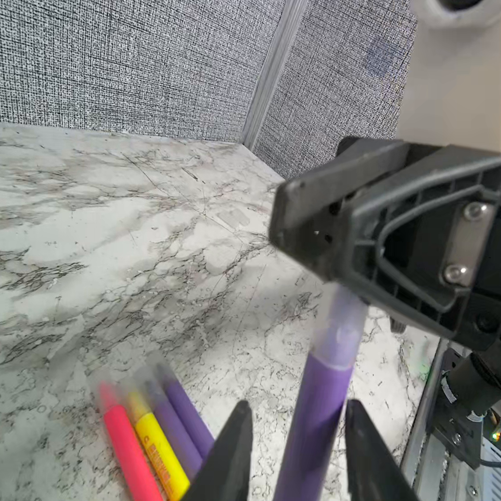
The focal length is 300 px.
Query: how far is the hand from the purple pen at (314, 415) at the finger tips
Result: 0.5 in
